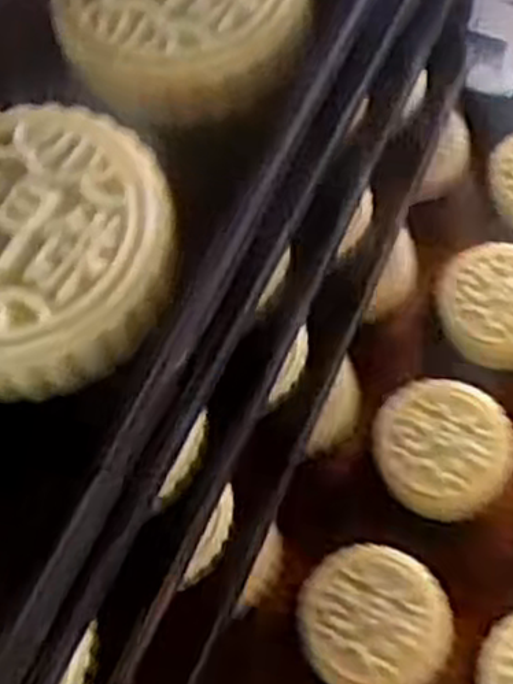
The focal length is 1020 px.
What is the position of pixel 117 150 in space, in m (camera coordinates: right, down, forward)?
(-0.034, -0.047, 0.247)

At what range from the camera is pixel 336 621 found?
1.738 ft

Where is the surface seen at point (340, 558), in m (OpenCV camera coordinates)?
(0.043, 0.108, 0.543)

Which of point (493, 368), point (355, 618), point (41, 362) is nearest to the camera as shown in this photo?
point (41, 362)

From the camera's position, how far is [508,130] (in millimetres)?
636

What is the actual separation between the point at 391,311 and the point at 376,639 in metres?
0.190

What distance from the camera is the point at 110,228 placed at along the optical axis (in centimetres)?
23.8

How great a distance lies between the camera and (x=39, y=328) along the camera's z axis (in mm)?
231

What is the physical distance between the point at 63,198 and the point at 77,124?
2.3 cm

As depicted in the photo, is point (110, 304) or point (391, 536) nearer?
point (110, 304)

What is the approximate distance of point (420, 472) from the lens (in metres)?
0.553

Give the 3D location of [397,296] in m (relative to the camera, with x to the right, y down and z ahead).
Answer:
(0.085, -0.028, 0.616)

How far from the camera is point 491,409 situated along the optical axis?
0.558 metres

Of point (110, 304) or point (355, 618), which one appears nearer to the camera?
point (110, 304)

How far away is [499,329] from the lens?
0.578 metres

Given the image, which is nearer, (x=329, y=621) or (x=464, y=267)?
(x=329, y=621)

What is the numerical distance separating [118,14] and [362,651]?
1.170 ft

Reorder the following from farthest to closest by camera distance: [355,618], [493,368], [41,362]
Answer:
[493,368], [355,618], [41,362]

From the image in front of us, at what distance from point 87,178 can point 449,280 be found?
38.9cm

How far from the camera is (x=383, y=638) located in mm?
517

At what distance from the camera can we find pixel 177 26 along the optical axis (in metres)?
0.260

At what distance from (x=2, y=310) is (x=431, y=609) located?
34.6 centimetres

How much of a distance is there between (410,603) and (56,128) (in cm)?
34.8
